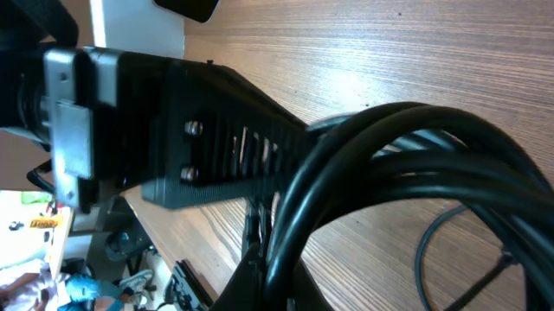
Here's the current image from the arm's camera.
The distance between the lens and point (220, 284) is 20.0 inches.
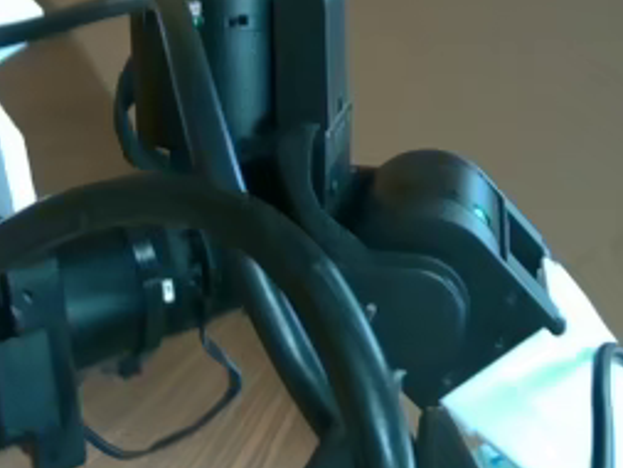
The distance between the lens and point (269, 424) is 35.8 inches.
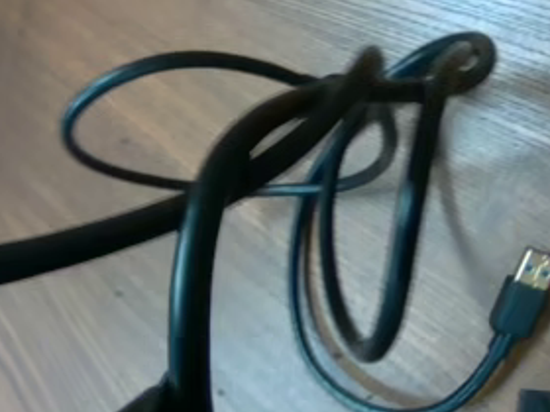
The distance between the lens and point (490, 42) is 8.9 inches.
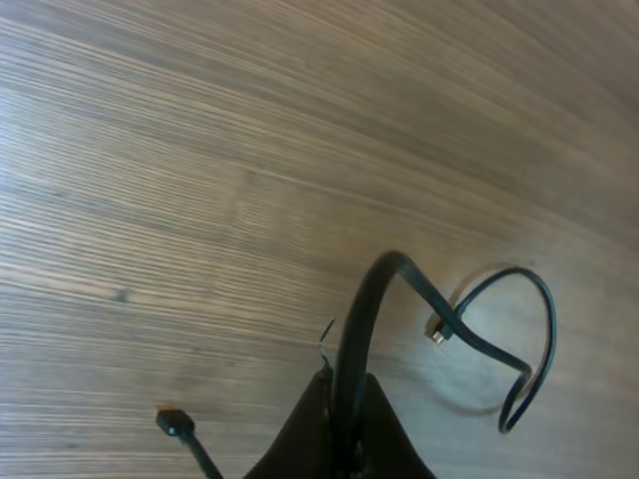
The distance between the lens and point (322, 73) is 11.6 inches.
